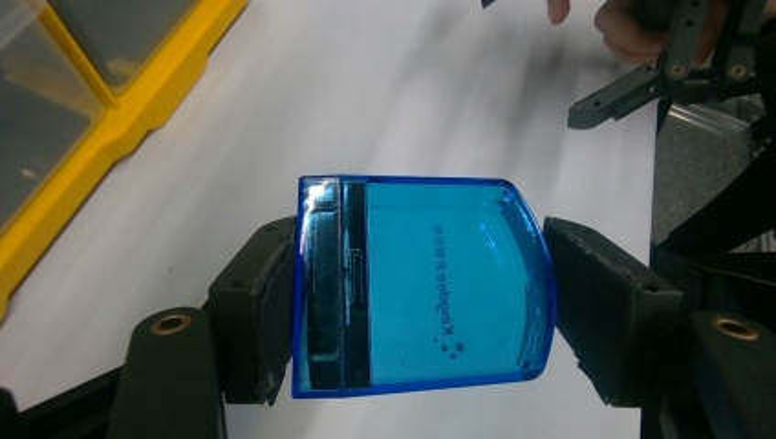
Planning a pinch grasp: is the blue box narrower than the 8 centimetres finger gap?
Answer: Yes.
